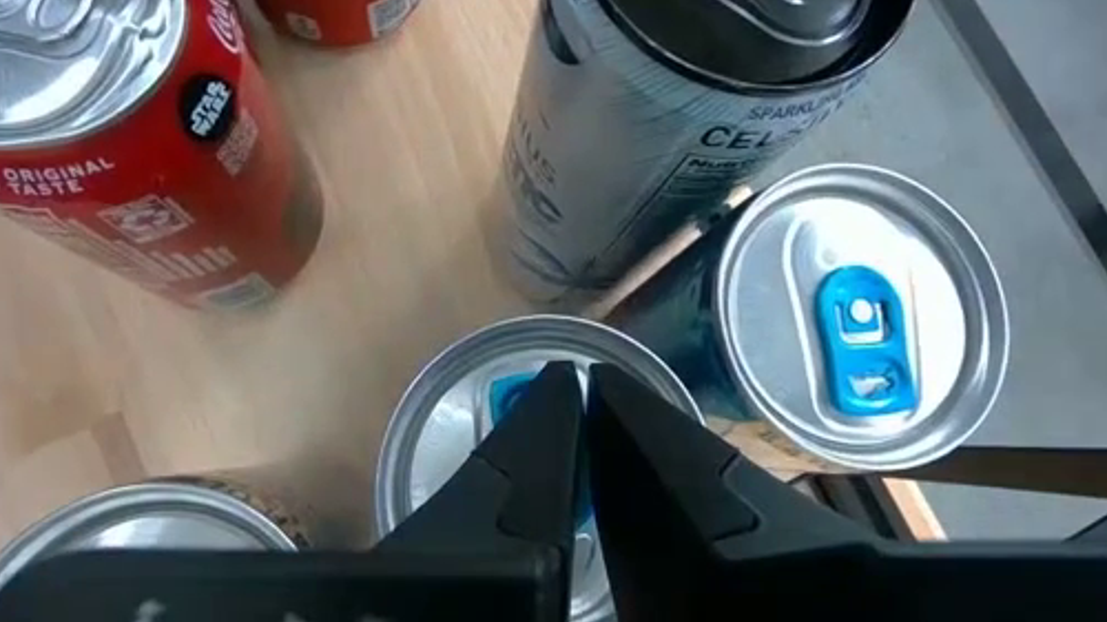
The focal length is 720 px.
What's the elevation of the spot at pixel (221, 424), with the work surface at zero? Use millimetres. Roughly 44 millimeters
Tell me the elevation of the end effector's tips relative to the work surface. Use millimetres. Roughly 178 millimeters
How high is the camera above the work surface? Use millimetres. Roughly 287 millimeters
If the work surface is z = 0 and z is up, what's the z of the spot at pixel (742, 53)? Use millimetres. Roughly 199 millimeters
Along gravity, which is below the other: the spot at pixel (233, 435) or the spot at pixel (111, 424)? The spot at pixel (111, 424)
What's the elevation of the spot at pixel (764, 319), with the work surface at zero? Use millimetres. Roughly 178 millimeters
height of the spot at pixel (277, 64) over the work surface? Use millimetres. Roughly 43 millimeters
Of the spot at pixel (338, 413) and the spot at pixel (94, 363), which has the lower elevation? The spot at pixel (94, 363)
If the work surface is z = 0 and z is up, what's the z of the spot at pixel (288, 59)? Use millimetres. Roughly 43 millimeters
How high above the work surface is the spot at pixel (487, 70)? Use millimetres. Roughly 43 millimeters
